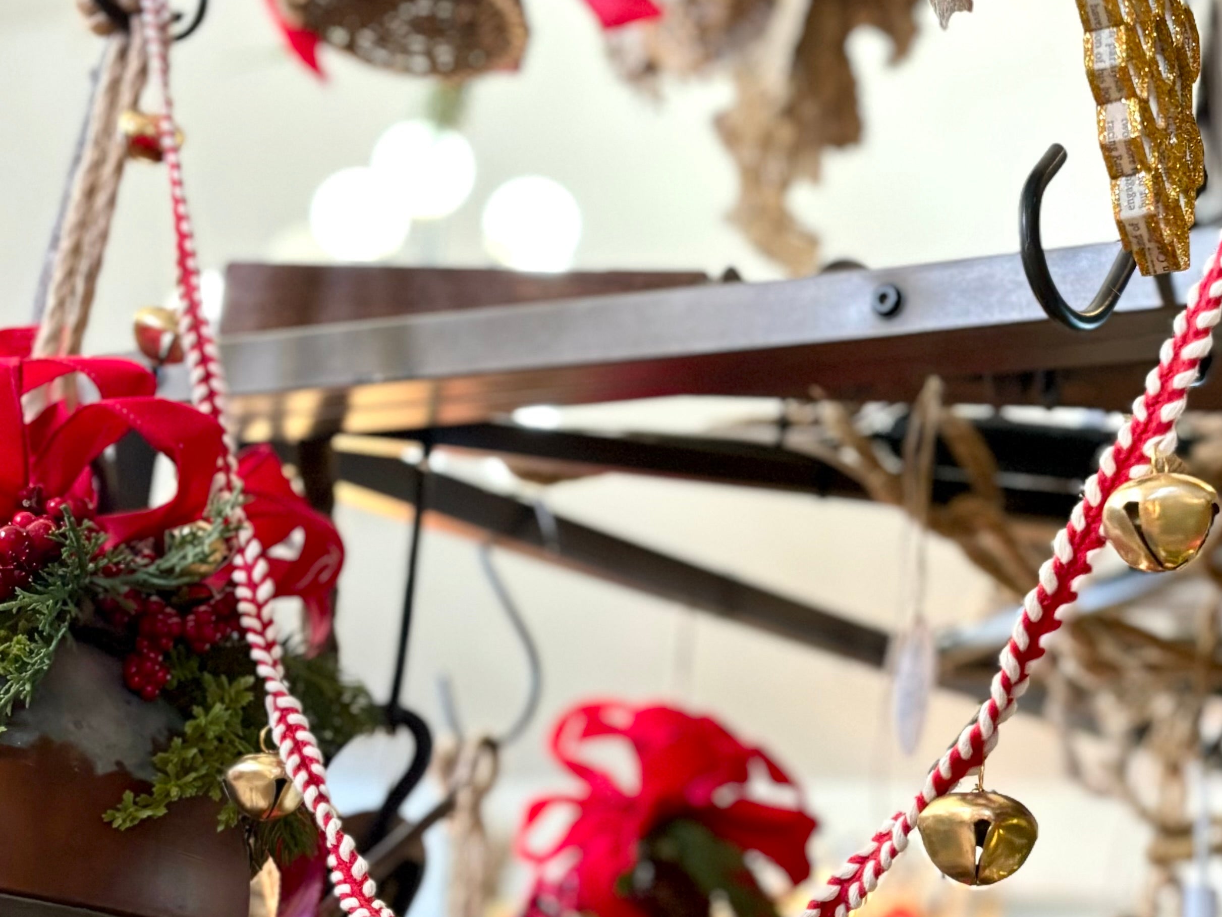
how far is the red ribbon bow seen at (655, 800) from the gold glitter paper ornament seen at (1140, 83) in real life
Estimated: 80.5 centimeters.
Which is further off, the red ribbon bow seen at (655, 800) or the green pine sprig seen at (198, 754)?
It would be the red ribbon bow.
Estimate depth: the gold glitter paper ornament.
It's 84.6 centimeters away.
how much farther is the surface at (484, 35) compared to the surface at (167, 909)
Approximately 57.3 centimeters.
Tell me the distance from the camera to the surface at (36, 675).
93.9 centimeters from the camera.
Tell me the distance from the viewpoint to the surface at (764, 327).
Close to 107.3 centimeters.
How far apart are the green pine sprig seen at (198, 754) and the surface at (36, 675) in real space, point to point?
Best guess: 6.3 centimeters.
